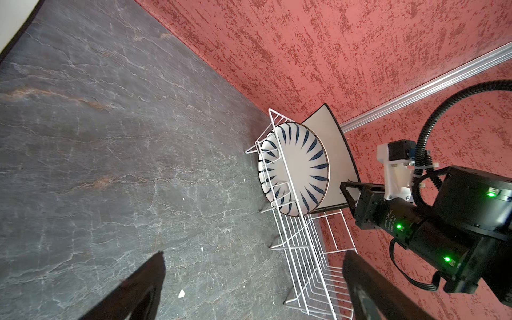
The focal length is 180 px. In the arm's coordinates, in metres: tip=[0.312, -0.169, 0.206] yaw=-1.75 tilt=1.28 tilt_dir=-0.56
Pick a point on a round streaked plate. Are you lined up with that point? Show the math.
Round streaked plate: pixel (303, 148)
Going straight down, the gripper lands at: (110, 283)
Offset right in the picture: about 0.223 m
Offset up in the picture: about 0.233 m
Picture right, in the arm's axes = (cos(yaw), sin(yaw)) = (cos(-1.75), sin(-1.75)) = (-0.178, -0.984)
Picture up, in the arm's axes = (-sin(yaw), cos(yaw)) = (0.984, -0.178)
Move = offset right * picture right + offset up * picture up = 0.223 * (-0.178, -0.984) + 0.233 * (0.984, -0.178) = (0.190, -0.261) m
New position = tip + move = (0.312, -0.169) + (0.190, -0.261) = (0.502, -0.430) m
Distance to move = sqrt(0.190^2 + (-0.261)^2) = 0.323 m
Lined up (within 0.02 m)? 0.323 >= 0.02, so no
